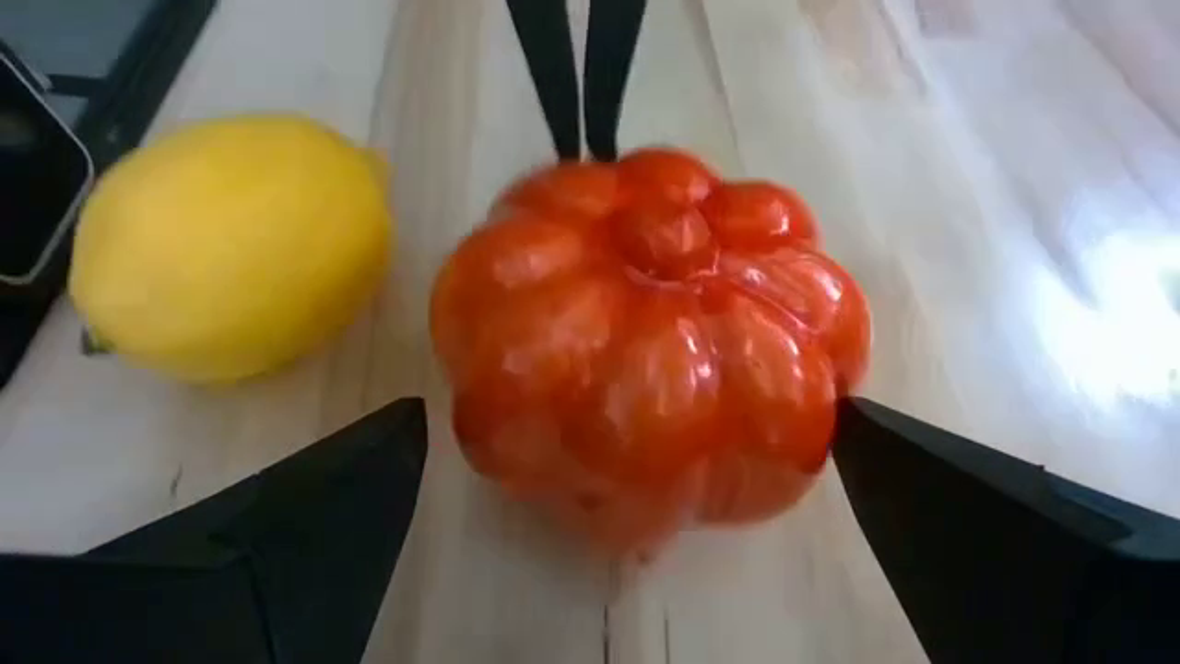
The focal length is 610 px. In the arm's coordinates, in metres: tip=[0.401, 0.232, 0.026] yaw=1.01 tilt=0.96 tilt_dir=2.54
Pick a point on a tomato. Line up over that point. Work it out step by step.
Tomato: pixel (646, 332)
Spot straight below the gripper: (647, 432)
Gap right in the image ≈ -0.003 m
Gap up in the image ≈ 0.005 m
Image right, in the arm's axes = (cos(yaw), sin(yaw)) = (cos(1.01), sin(1.01)) = (0.532, 0.847)
Image up, in the arm's axes = (-sin(yaw), cos(yaw)) = (-0.847, 0.532)
Move = gap right × image right + gap up × image up = -0.003 × (0.532, 0.847) + 0.005 × (-0.847, 0.532) = (-0.006, 0.000) m
New position = tip + move = (0.401, 0.232) + (-0.006, 0.000) = (0.395, 0.232) m
Distance to move = √((-0.006)² + 0.000²) = 0.006 m
Lined up to begin with (within 0.02 m)? 0.006 < 0.02, so yes
